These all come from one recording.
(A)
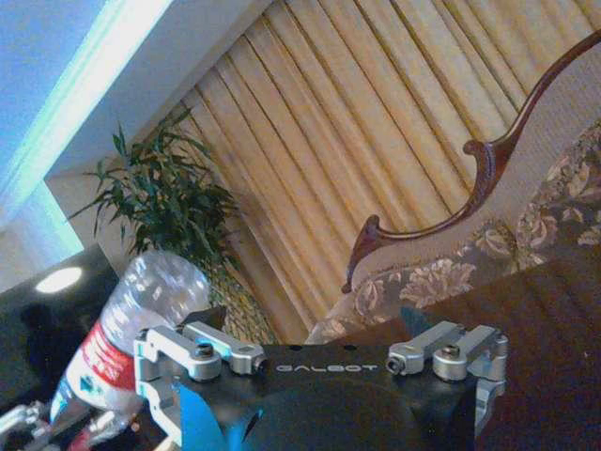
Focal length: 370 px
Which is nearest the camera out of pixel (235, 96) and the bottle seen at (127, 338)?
The bottle seen at (127, 338)
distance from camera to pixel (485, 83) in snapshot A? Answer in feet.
About 6.2 feet
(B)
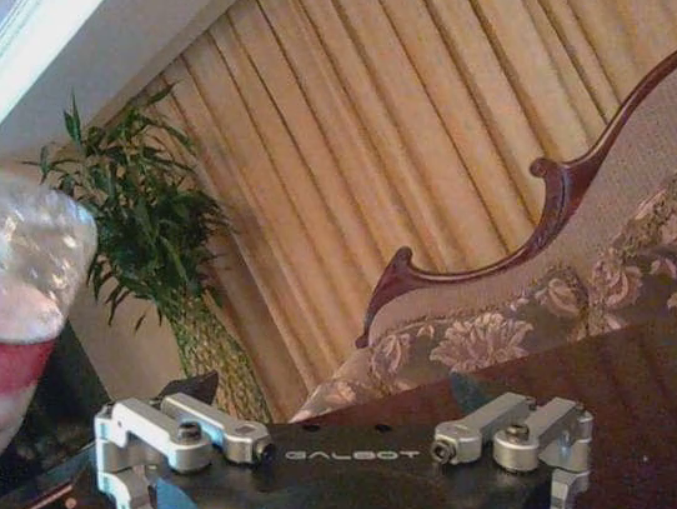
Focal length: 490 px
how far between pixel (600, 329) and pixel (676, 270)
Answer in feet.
About 0.7 feet
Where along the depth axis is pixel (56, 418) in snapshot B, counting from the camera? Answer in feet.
About 7.2 feet
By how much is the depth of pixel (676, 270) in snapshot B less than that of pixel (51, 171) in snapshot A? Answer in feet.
4.3 feet
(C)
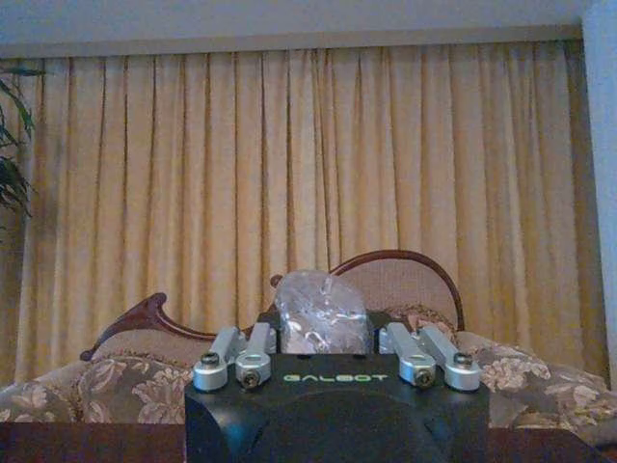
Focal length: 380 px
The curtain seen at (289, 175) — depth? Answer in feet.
About 7.4 feet
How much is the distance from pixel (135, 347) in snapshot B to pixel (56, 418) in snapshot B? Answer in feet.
About 2.3 feet
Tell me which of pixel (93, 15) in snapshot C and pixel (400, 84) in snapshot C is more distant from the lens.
Pixel (400, 84) in snapshot C
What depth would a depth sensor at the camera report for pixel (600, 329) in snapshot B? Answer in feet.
About 4.4 feet
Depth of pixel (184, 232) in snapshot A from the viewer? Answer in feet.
About 7.0 feet
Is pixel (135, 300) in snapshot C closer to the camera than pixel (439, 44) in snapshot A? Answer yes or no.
No
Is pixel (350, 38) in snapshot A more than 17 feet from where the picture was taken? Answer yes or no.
No
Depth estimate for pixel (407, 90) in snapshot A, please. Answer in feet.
About 6.9 feet
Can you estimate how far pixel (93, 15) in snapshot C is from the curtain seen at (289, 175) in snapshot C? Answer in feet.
About 4.2 feet
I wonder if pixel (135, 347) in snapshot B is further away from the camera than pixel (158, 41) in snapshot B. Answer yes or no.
Yes
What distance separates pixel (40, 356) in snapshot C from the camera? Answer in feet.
About 7.4 feet
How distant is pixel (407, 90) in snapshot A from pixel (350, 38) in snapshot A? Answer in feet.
About 1.5 feet
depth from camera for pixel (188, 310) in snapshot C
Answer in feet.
About 7.3 feet
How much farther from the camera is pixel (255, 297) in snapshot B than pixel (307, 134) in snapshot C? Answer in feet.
2.0 feet
